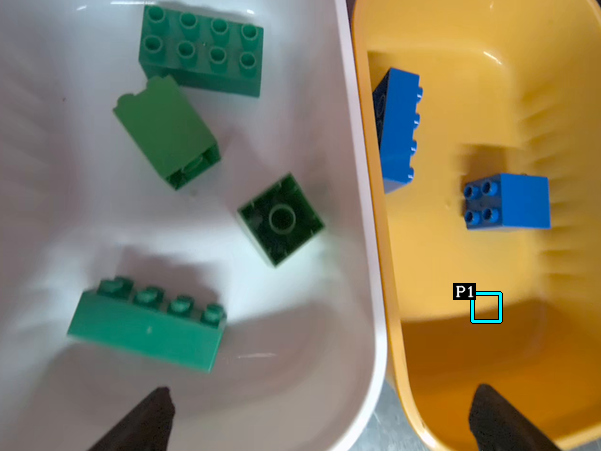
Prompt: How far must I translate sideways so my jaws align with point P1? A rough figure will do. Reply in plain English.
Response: It's 0.12 meters to the right.

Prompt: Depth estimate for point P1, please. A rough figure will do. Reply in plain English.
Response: Its depth is about 0.23 meters.

